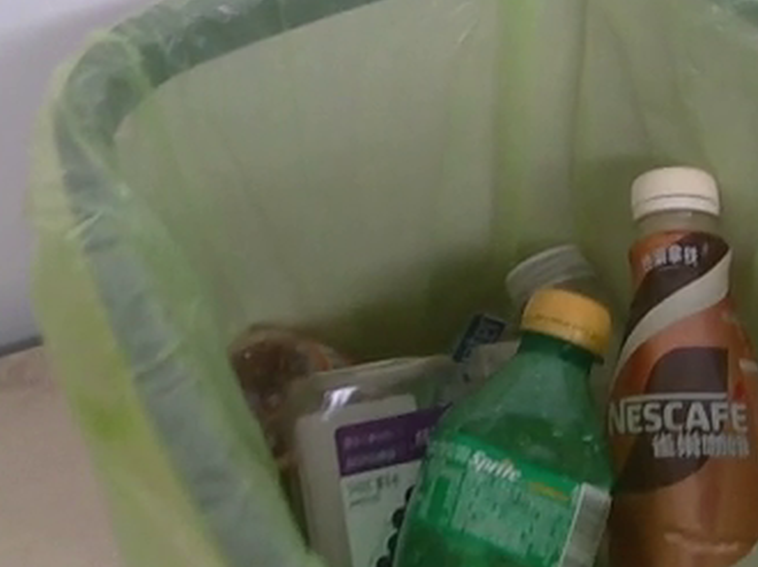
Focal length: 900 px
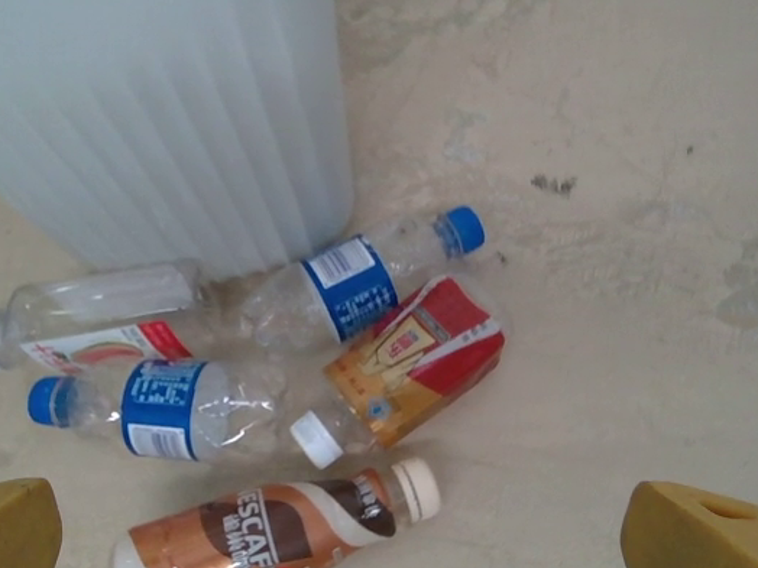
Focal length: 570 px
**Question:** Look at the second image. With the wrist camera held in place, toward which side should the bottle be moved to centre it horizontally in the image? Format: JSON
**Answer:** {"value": "right"}

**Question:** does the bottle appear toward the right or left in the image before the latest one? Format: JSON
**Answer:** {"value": "right"}

